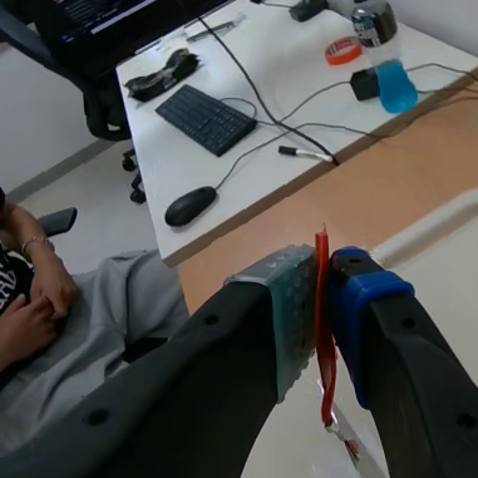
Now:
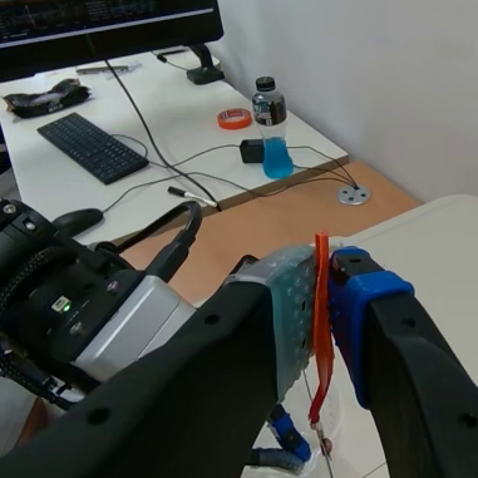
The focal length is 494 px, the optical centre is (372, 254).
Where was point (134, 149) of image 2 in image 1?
[242, 111]
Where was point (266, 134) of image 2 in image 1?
[377, 59]
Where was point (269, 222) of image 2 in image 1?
[395, 170]
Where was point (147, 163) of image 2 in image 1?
[255, 124]
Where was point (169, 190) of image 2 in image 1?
[280, 150]
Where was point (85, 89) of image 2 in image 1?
[194, 56]
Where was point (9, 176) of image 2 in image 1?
hidden
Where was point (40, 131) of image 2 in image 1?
[158, 111]
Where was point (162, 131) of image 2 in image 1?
[269, 84]
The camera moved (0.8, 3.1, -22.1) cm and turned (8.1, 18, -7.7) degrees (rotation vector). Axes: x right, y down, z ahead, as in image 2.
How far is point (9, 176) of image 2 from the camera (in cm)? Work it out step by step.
Same point in image 1: hidden, so can't triangulate
Depth by eye ≈ 242.8 cm
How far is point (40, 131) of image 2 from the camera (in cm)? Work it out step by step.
Same point in image 1: (158, 111)
Lens distortion: too large to triangulate
Depth by eye ≈ 131.4 cm
